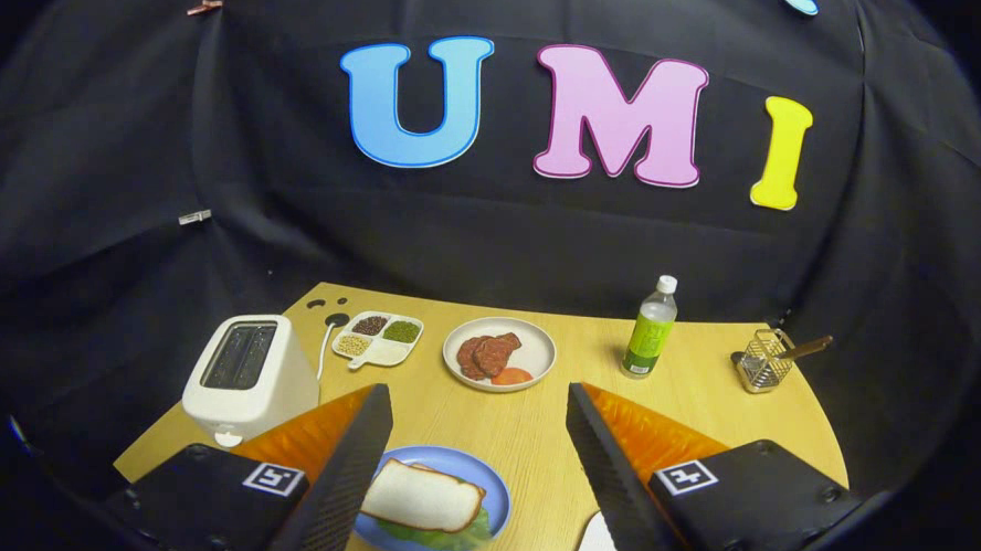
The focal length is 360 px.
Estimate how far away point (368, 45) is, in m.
0.626
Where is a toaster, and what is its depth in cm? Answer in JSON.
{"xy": [253, 383], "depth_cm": 31.4}
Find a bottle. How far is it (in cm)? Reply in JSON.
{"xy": [656, 309], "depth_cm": 51.7}
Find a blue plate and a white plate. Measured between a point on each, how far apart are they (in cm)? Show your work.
Blue plate: at (450, 461), depth ≈ 38.7 cm
White plate: at (534, 356), depth ≈ 62.2 cm
Difference across the image ≈ 15.9 cm
Depth difference = 62.2 − 38.7 = 23.5 cm
Distance = √(difference across the image² + depth difference²) = √(15.9² + 23.5²) = 28.4 cm
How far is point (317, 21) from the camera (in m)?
0.605
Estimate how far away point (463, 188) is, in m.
0.738
